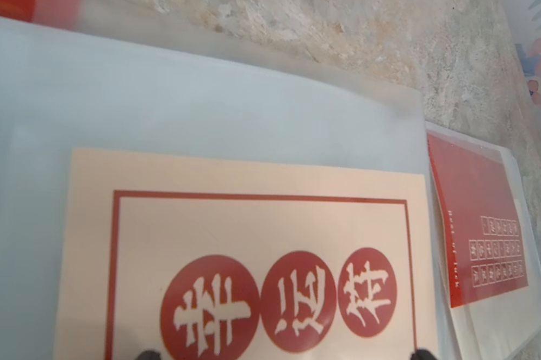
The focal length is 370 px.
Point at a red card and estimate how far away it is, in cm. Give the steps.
Position in the image: (481, 220)
Edges: (469, 150), (490, 296)
Size in the image = sqrt((490 - 469)**2 + (296 - 150)**2) = 148 px
True size ~ 9.9 cm
Distance from the camera = focal length * true size / size in the image = 370 * 9.9 / 148 = 24.8 cm
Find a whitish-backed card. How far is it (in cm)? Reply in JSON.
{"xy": [256, 269], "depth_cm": 12.8}
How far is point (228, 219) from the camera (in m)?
0.127
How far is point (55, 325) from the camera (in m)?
0.095
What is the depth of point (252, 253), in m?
0.129
